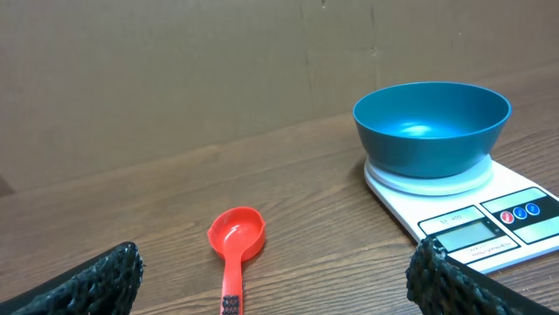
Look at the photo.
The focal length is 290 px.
Quick sanity check: is the orange scoop at (236, 233) closer than 190 millimetres to the end effector tips?
[A] Yes
[B] No
Answer:
B
The blue bowl at (430, 122) sits on which side of the fingers, left or right?
[A] right
[B] left
Answer:
A
How much further along its pointing direction must the tool tip go to reach the level of the blue bowl at (430, 122)?
[A] 314 millimetres
[B] 543 millimetres
Answer:
A
Estimate the distance from the fingertips to the white scale at (486, 213).
[A] 141 millimetres
[B] 284 millimetres
Answer:
B
